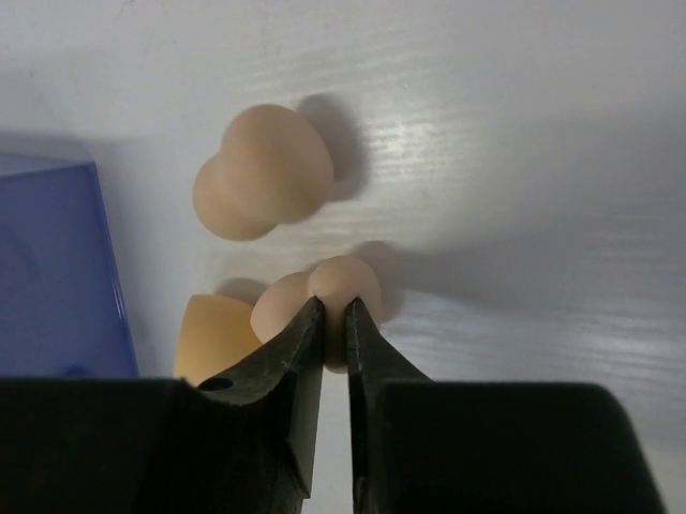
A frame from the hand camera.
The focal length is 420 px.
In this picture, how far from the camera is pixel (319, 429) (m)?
Around 0.201 meters

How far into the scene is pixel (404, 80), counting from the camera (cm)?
Around 13.1 centimeters

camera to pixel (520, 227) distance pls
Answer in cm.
Around 13.2 centimeters

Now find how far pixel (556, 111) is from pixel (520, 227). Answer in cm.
Around 3.5 centimeters

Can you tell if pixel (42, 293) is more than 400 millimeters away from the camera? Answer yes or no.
No

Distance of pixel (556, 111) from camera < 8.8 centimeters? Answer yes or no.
No

